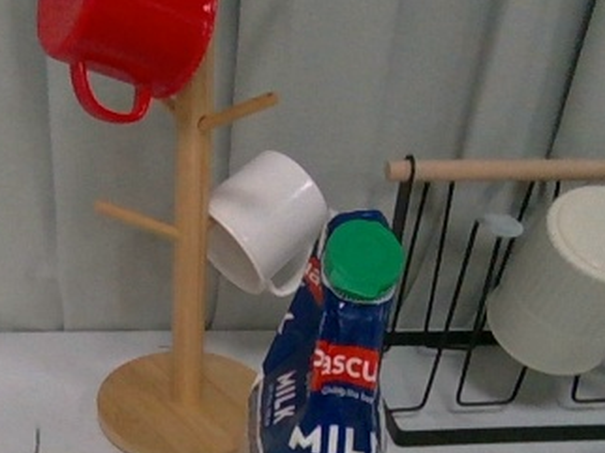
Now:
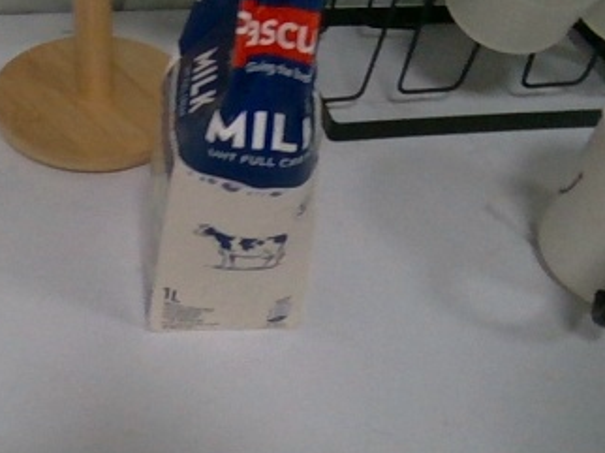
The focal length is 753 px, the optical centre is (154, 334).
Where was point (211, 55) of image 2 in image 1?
[290, 376]
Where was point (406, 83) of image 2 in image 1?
[464, 396]
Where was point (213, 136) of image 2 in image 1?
[294, 443]
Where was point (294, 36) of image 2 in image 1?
[359, 368]
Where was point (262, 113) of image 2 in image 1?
[335, 427]
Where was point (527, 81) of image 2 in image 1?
[576, 397]
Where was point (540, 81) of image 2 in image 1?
[589, 397]
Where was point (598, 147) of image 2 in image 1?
out of view
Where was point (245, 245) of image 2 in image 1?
out of view
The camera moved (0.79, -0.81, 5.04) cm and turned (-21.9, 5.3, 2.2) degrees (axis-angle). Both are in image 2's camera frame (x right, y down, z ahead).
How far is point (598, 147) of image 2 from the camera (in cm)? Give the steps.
Match in image 1: out of view, so can't triangulate
Depth by eye ≈ 34.7 cm
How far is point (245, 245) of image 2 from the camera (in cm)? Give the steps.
Match in image 1: out of view, so can't triangulate
Depth by eye ≈ 30.3 cm
